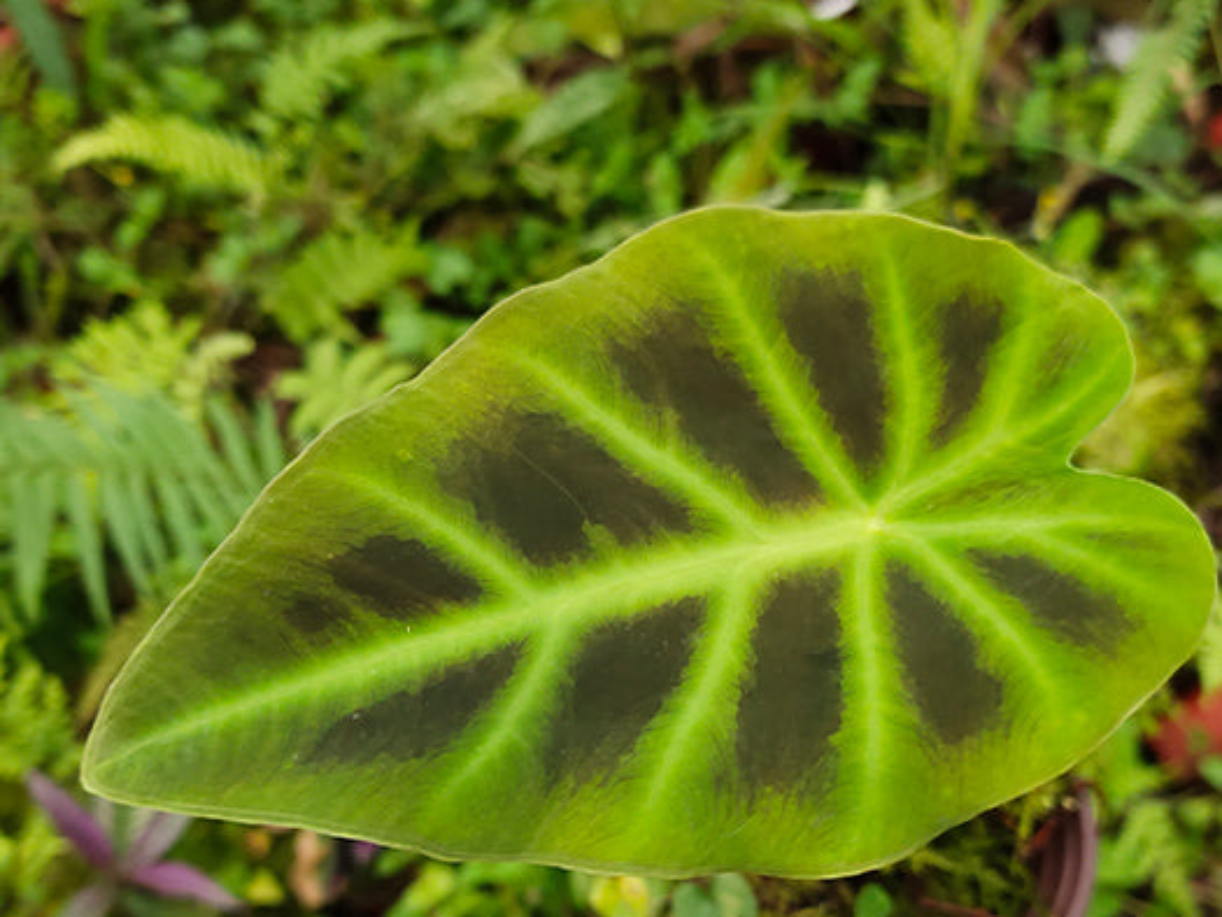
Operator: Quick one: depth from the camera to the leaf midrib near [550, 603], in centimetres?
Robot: roughly 34.8 centimetres
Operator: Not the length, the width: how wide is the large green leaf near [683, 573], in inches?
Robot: roughly 5.7 inches
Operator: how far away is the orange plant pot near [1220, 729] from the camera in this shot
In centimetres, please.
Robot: roughly 61.2 centimetres
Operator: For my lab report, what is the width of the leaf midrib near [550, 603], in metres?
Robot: roughly 0.007 metres
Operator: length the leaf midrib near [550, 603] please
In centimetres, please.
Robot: roughly 19.1 centimetres
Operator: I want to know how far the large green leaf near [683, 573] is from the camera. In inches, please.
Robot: roughly 14.1 inches
